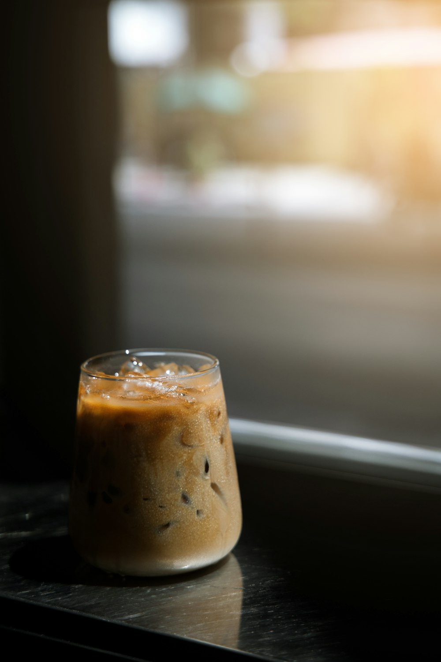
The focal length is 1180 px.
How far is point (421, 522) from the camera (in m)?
0.618
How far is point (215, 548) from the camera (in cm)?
54.9
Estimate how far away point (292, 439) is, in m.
0.754
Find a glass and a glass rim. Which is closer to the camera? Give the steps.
Glass: pixel (153, 464), depth: about 53.4 cm
Glass rim: pixel (149, 353), depth: about 60.4 cm
Comparison: 53.4 < 60.4
Closer to the camera: glass
